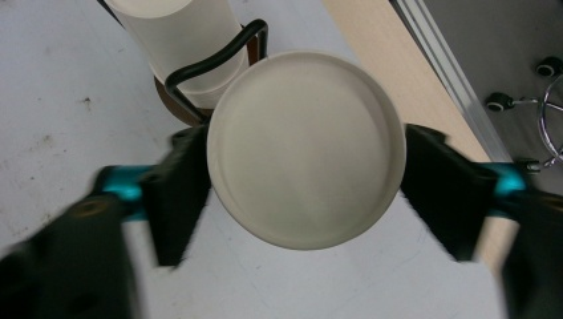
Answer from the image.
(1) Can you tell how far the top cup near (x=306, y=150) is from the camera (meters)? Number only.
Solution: 0.095
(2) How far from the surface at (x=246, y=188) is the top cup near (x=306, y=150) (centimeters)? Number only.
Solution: 2.3
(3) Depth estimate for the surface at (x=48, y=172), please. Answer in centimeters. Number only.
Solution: 26.9
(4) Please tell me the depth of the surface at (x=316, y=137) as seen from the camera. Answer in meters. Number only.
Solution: 0.095
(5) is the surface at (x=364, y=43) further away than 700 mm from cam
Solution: Nope
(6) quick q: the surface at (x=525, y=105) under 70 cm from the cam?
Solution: Nope
